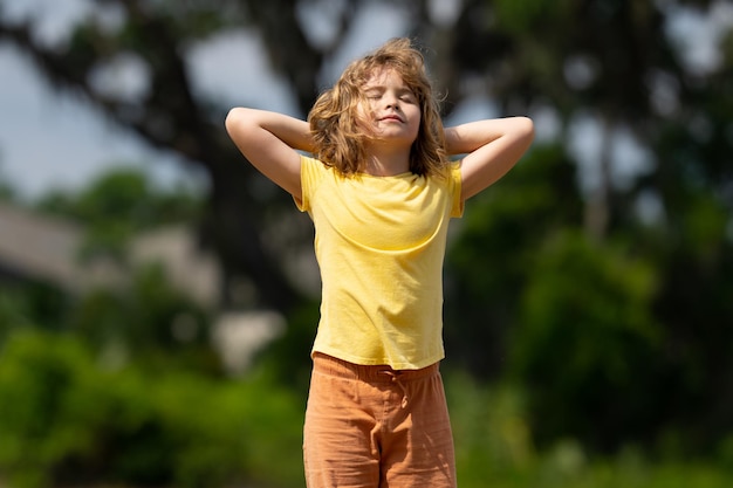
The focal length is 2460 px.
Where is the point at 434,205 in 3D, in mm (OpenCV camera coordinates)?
(154, -87, 5520)

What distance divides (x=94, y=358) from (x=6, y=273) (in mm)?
33981

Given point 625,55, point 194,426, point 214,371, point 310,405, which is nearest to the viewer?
point 310,405

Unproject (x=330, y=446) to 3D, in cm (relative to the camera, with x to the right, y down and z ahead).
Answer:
(-8, 43, 522)

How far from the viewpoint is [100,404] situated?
748 inches

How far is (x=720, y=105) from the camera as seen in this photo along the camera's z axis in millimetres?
26516

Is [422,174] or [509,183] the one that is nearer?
[422,174]

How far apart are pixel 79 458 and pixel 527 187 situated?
820 centimetres

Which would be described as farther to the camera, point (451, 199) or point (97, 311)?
point (97, 311)

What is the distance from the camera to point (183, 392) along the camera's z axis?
71.0 feet

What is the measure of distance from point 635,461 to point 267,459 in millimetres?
3532

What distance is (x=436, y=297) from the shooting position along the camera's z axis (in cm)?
545

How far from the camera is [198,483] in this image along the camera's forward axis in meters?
19.3

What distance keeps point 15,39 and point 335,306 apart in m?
25.2

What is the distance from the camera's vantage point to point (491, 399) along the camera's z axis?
24.6 m

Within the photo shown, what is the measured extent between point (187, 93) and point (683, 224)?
8010 mm

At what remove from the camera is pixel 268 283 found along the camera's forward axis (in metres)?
32.8

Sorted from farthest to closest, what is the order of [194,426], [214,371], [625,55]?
[214,371] → [625,55] → [194,426]

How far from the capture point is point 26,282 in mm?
47656

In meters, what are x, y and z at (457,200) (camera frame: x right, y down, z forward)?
(0.21, -0.10, 5.73)

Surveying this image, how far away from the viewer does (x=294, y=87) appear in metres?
29.8

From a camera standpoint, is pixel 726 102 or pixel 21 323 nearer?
pixel 726 102

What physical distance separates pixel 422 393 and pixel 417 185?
0.51 m
